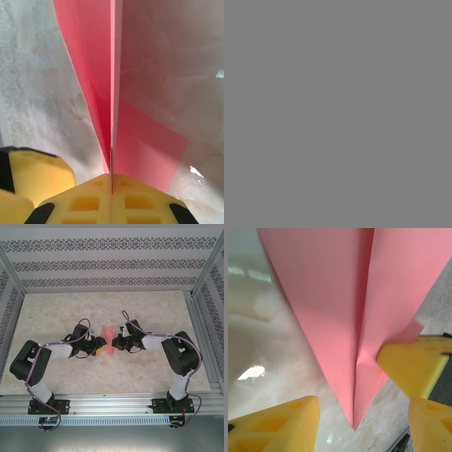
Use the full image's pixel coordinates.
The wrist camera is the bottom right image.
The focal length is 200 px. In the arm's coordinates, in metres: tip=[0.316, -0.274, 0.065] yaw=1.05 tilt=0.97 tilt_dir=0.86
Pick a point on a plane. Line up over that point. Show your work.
Plane: pixel (331, 299)
Going straight down, the gripper lands at: (296, 363)
Offset right in the picture: about 0.027 m
Offset up in the picture: about 0.035 m
Picture right, in the arm's axes = (cos(yaw), sin(yaw)) = (cos(1.05), sin(1.05)) = (0.498, 0.867)
Picture up, in the arm's axes = (-sin(yaw), cos(yaw)) = (-0.867, 0.498)
Move = offset right * picture right + offset up * picture up = 0.027 * (0.498, 0.867) + 0.035 * (-0.867, 0.498) = (-0.017, 0.041) m
New position = tip + move = (0.316, -0.274) + (-0.017, 0.041) = (0.299, -0.233) m
Distance to move = sqrt((-0.017)^2 + 0.041^2) = 0.044 m
Lined up before the move (within 0.02 m)? 0.044 >= 0.02, so no
